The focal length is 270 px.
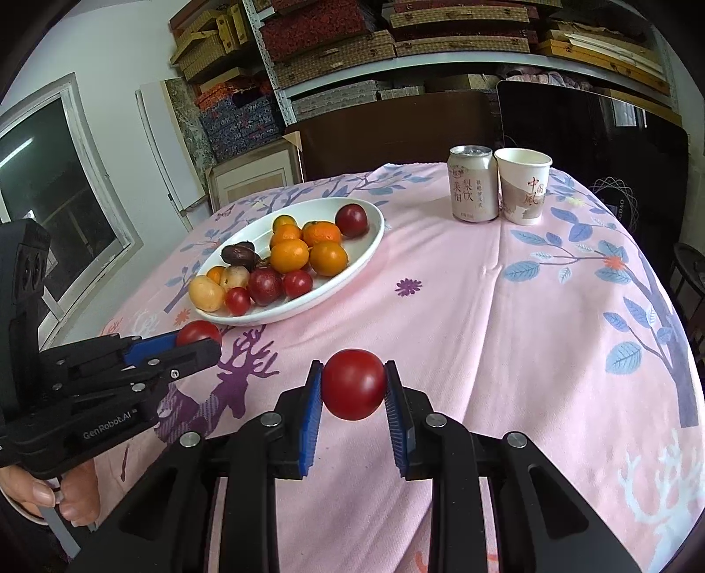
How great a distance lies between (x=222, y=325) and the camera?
0.931ft

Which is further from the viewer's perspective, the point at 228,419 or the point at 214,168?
the point at 214,168

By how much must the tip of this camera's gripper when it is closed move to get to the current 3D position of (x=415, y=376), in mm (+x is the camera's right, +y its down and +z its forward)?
(42, 17, 55)

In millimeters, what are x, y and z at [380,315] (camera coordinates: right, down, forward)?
(23, 13, 237)

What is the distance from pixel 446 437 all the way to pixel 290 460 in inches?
1.71

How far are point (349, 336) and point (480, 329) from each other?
108 millimetres

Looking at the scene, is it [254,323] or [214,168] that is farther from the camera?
[214,168]

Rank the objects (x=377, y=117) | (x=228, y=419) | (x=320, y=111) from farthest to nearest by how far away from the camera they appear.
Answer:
(x=320, y=111) > (x=377, y=117) > (x=228, y=419)

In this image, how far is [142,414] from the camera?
0.078 m

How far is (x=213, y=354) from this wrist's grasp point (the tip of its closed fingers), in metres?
0.092

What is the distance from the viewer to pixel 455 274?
249 millimetres

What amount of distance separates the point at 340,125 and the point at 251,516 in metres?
1.223

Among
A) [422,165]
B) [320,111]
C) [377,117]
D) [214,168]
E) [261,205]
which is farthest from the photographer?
[214,168]

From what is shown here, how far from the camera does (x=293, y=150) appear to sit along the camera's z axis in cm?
106.0

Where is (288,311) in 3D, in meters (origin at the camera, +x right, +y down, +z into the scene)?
(-0.056, 0.010, 0.227)

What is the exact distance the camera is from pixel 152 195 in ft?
3.459

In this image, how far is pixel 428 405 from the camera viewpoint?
0.283ft

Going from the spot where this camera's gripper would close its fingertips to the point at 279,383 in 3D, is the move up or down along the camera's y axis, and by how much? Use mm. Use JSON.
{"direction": "down", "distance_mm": 31}

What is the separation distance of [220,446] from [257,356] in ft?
0.579

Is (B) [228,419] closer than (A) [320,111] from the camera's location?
Yes

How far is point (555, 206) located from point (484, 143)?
75.5 centimetres

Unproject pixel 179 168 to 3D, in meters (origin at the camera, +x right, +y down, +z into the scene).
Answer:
(-0.978, -0.737, 1.153)

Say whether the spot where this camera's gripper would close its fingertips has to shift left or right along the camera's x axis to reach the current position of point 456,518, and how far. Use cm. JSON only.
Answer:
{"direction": "right", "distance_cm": 2.0}

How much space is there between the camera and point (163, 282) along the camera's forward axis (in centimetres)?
42.9

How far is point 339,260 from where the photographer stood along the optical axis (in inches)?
10.50

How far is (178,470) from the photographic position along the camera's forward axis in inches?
1.92

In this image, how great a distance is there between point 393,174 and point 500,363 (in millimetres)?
436
